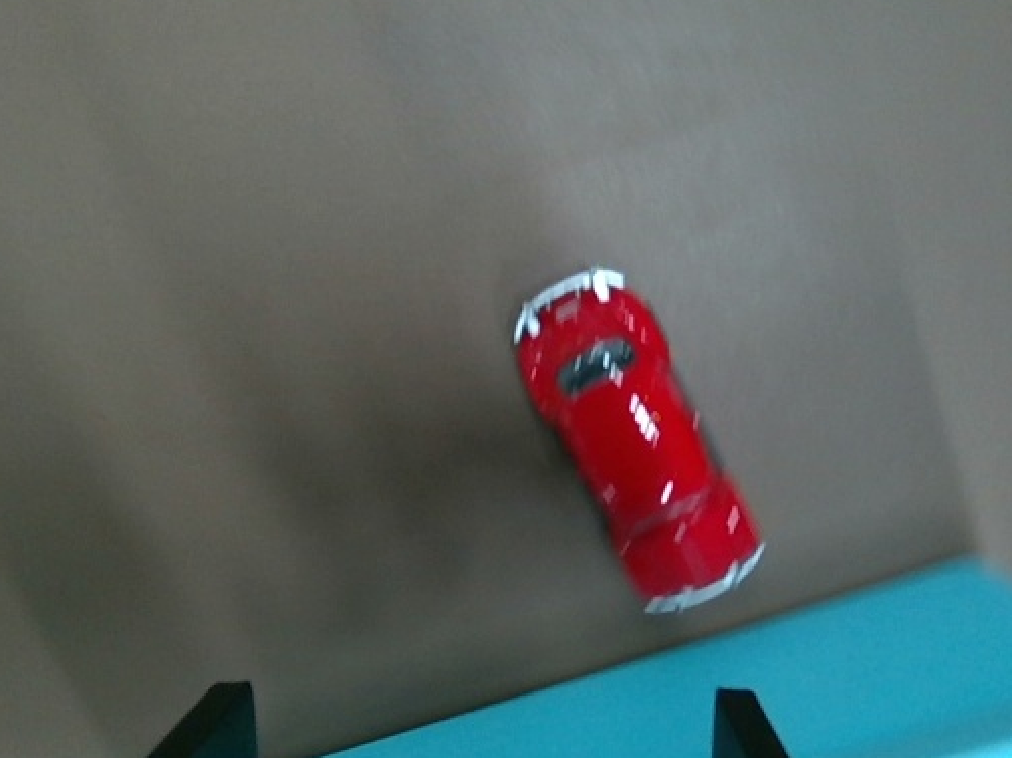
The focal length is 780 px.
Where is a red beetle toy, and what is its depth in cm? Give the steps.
Location: (593, 359)
Endpoints: (557, 285), (713, 597)
Apparent span = √((713 − 557)² + (597 − 285)²) = 349 px
True span ≈ 11.1 cm
Distance = focal length × true span / apparent span = 780 × 11.1 / 349 = 24.8 cm
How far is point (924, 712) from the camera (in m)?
0.196
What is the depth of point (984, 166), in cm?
24.4
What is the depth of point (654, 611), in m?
0.279
